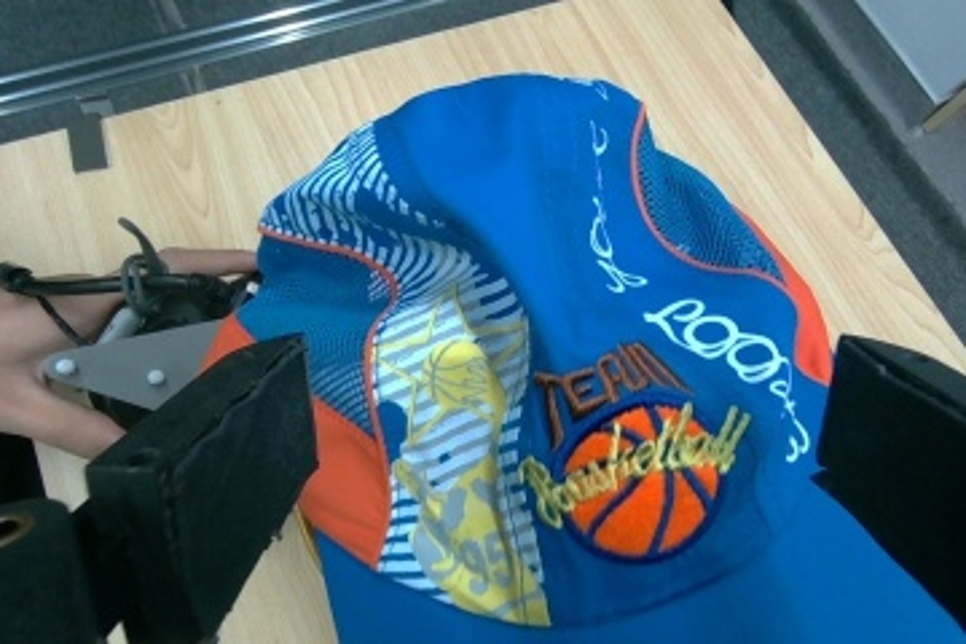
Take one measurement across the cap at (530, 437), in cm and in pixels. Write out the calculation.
Real size: about 13.7 cm
Opposite edges: (318, 531), (816, 311)
Apparent size = sqrt((816 - 318)^2 + (531 - 311)^2) = 544 px
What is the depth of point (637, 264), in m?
0.15
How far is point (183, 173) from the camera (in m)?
0.40
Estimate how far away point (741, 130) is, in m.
0.48
